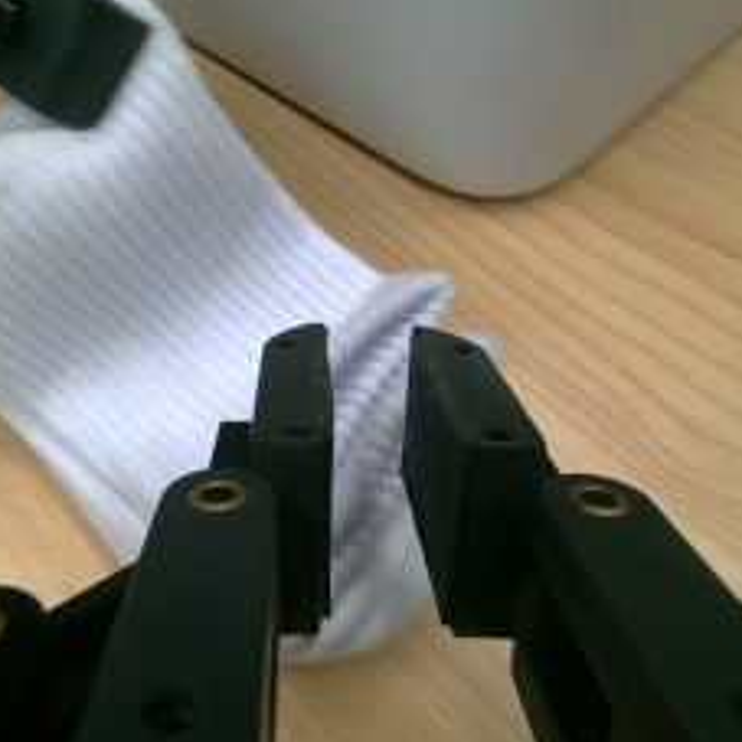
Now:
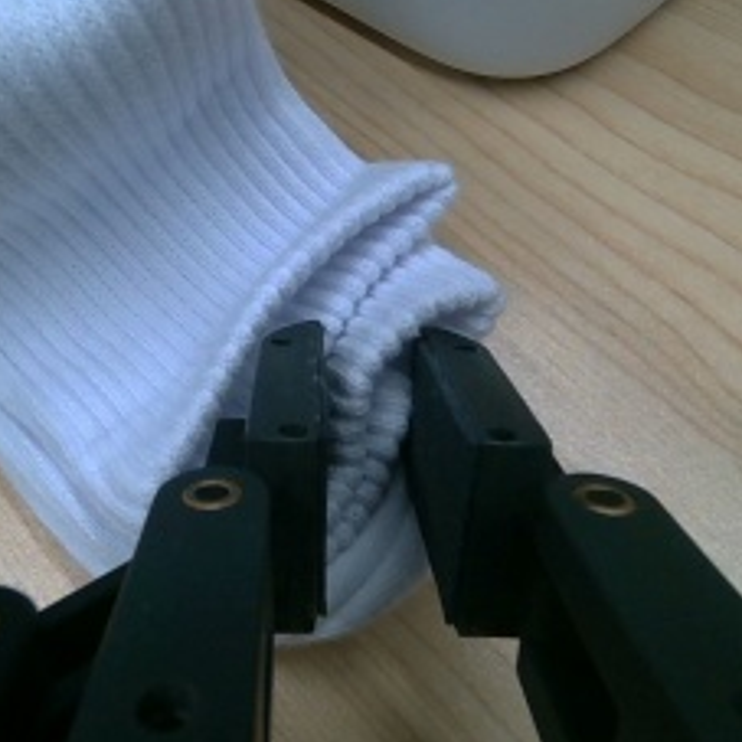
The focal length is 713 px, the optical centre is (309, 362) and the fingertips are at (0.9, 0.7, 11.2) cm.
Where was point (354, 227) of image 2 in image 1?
[374, 325]
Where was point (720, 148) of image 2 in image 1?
[657, 256]
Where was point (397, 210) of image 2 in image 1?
[405, 305]
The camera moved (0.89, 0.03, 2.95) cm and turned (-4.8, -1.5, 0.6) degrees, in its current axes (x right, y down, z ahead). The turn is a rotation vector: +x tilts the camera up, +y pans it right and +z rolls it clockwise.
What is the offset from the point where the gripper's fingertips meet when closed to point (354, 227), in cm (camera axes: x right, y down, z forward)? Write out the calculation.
Same point in image 1: (374, 325)
Lens distortion: small
Corrected for the turn = (374, 325) rotated by (4.8, 1.5, -0.6) degrees = (393, 264)
Disparity in x = 393 - 354 = 39 px
Pixels from centre = 393 - 309 = 84 px
Depth = (focal length · move right - pixels from centre · move ahead) / disparity = (713 · 0.89 - 84 · 2.95) / 39 = (634.57 - 247.8) / 39 = 386.77 / 39 = 9.9 cm
Right of the camera = (x - centre x) · depth / focal length = (354 - 309) · 9.9 / 713 = 0.6 cm
Down from the camera = (y - centre y) · depth / focal length = (227 - 362) · 9.9 / 713 = -1.9 cm
Offset = (right, down, depth) - fingertips = (0.6, -1.9, 9.9) - (0.9, 0.7, 11.2) = (-0.3, -2.6, -1.3) cm
If I closed now, would that point be between the fingertips? no
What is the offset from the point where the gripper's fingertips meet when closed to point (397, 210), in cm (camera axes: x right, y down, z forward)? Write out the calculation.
Same point in image 1: (405, 305)
Lens distortion: small
Corrected for the turn = (405, 305) rotated by (4.8, 1.5, -0.6) degrees = (424, 243)
Disparity in y = 243 - 210 = 33 px
Pixels from centre = 243 - 362 = -119 px
Depth = (focal length · move down - pixels from centre · move ahead) / disparity = (713 · 0.03 - (-119) · 2.95) / 33 = (21.39 - (-351.05)) / 33 = 372.44 / 33 = 11.3 cm
Right of the camera = (x - centre x) · depth / focal length = (397 - 309) · 11.3 / 713 = 1.4 cm
Down from the camera = (y - centre y) · depth / focal length = (210 - 362) · 11.3 / 713 = -2.4 cm
Offset = (right, down, depth) - fingertips = (1.4, -2.4, 11.3) - (0.9, 0.7, 11.2) = (0.5, -3.1, 0.1) cm
If I closed now, would that point be between the fingertips? no
